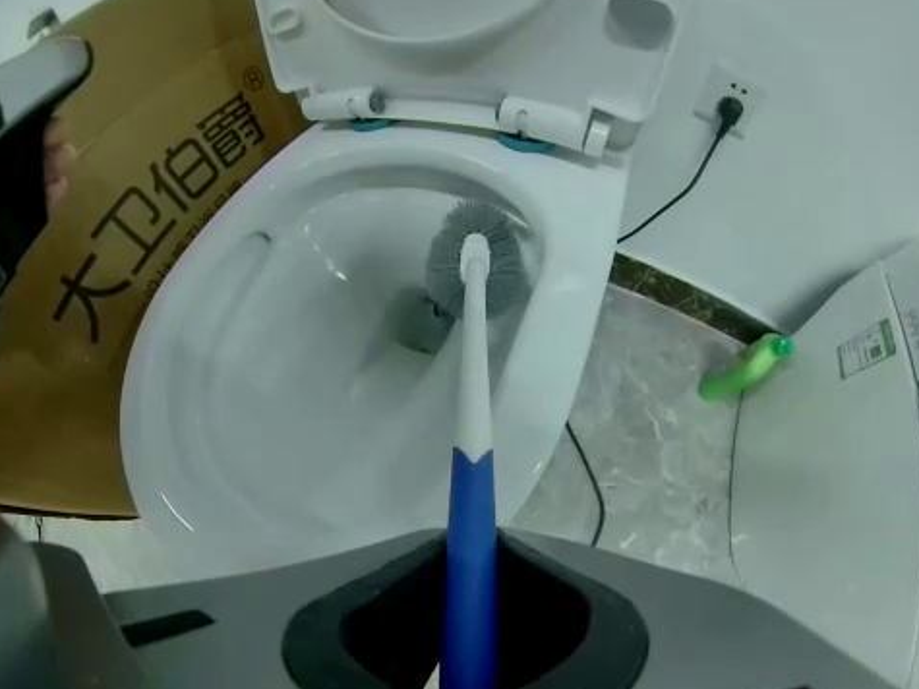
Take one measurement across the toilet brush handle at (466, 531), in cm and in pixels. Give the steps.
True span ≈ 1.7 cm
Edge pixels: (448, 530), (497, 533)
Span in the image = sqrt((497 - 448)^2 + (533 - 530)^2) = 49 px
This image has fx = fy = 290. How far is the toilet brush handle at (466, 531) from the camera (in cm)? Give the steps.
Depth = focal length * true span / span in the image = 290 * 1.7 / 49 = 10.1 cm
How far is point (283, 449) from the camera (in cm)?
22.6
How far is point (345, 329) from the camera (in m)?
0.315
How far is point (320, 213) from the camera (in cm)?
27.1
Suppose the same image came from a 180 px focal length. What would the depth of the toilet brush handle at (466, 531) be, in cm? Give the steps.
Depth = focal length * true span / span in the image = 180 * 1.7 / 49 = 6.2 cm
